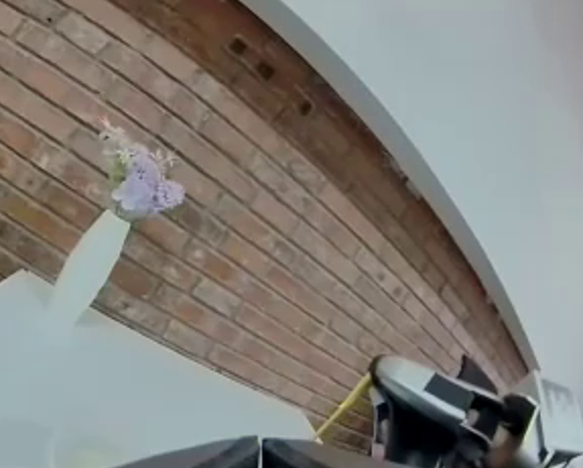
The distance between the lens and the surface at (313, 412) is 85.4 centimeters.
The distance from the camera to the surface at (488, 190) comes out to 79.9 centimeters.
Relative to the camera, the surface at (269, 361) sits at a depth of 76.4 centimeters.
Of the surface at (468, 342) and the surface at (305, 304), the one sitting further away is the surface at (468, 342).
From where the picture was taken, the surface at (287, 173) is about 71.4 centimeters away.
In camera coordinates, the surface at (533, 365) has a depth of 126.0 centimeters.
